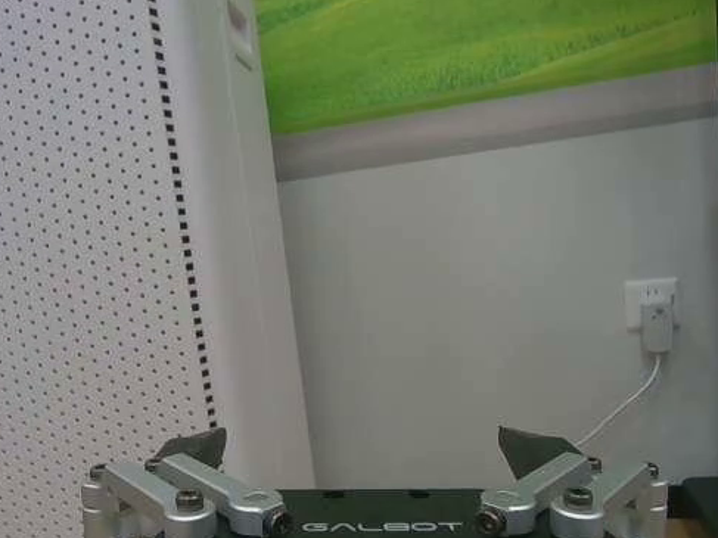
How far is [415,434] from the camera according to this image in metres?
1.11

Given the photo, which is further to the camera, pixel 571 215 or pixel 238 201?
pixel 571 215

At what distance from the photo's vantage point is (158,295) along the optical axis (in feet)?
1.92

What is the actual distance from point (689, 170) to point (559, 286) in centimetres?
28.1

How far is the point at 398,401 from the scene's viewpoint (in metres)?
1.11

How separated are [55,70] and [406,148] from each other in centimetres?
62.5

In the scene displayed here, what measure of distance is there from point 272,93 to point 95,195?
0.58 metres

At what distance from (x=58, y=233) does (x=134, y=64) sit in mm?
190

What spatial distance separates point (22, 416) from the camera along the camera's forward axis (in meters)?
0.62

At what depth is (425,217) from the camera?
1.08 meters

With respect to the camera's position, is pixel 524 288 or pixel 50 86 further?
pixel 524 288

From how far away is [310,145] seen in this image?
3.599 ft

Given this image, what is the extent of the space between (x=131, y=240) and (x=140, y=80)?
0.518 feet

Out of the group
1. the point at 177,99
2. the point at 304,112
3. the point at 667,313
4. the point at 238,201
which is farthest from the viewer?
the point at 304,112

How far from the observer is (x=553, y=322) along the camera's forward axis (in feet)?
3.46

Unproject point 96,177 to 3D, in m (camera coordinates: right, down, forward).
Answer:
(-0.266, -0.093, 0.584)

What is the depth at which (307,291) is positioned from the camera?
1.12 meters

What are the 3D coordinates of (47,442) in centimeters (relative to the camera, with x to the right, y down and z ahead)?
(-34.6, 19.3, 61.9)

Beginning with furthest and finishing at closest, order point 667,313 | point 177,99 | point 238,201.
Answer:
point 667,313
point 238,201
point 177,99

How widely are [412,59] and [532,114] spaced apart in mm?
232

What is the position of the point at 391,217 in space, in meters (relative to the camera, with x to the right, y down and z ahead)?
(0.059, -0.094, 1.086)

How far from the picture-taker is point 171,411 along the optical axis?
59.4 centimetres
